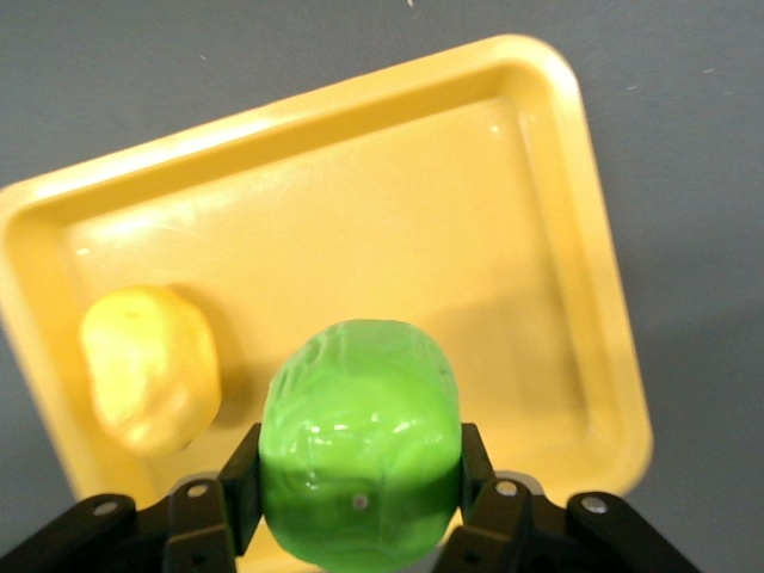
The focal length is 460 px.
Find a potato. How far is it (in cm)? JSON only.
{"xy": [149, 368], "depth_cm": 22.3}
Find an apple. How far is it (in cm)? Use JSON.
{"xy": [358, 443], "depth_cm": 11.7}
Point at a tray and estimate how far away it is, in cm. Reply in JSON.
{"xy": [478, 215], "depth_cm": 26.9}
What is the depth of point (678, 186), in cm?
26.9
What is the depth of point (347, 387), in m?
0.12
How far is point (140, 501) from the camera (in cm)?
27.9
